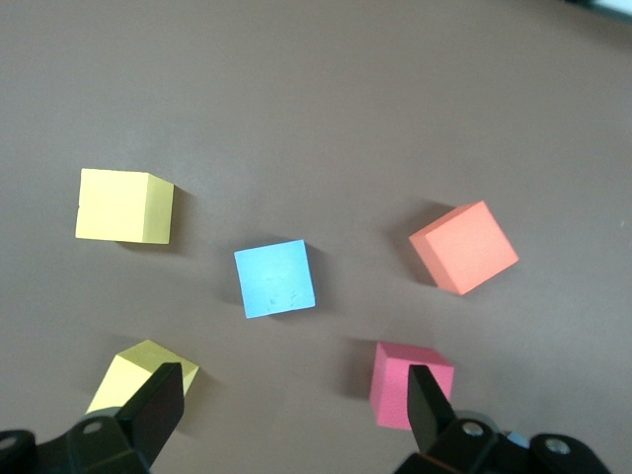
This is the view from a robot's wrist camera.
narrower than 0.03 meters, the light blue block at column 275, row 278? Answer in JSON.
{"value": false}
